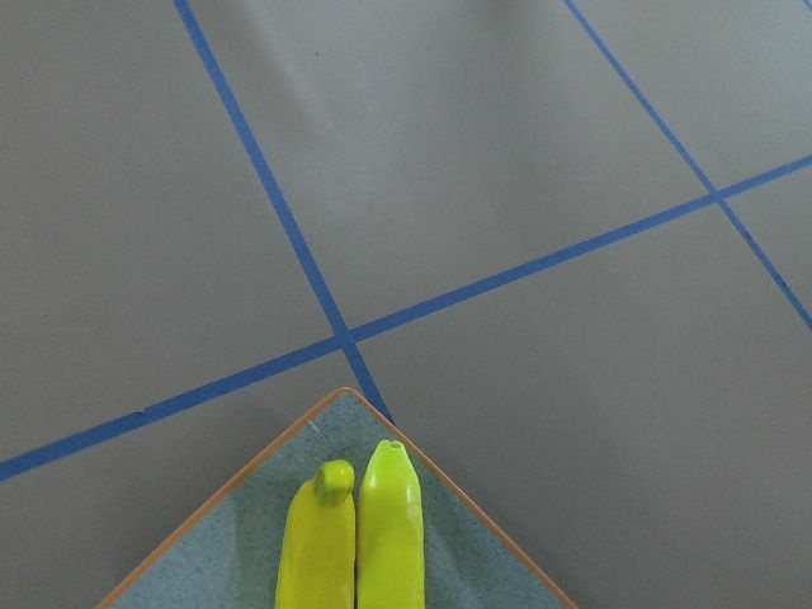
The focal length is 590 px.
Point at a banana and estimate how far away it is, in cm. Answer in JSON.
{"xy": [317, 565], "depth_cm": 26.5}
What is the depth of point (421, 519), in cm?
29.3
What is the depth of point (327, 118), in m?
0.480
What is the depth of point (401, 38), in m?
0.542
